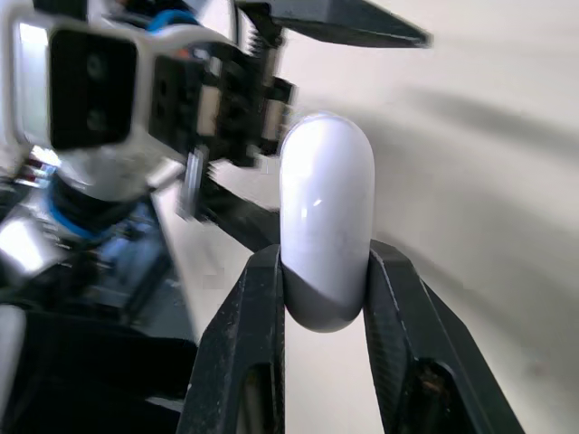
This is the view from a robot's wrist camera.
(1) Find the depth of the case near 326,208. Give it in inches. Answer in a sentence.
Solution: The estimated depth of the case near 326,208 from the camera is 3.0 inches.
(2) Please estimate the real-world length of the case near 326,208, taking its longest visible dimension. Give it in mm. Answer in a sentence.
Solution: The longest visible dimension of the case near 326,208 is 50 millimeters.
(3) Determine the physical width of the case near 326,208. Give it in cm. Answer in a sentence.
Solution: A gripper closing on the case near 326,208 needs an opening of about 2.1 centimeters.
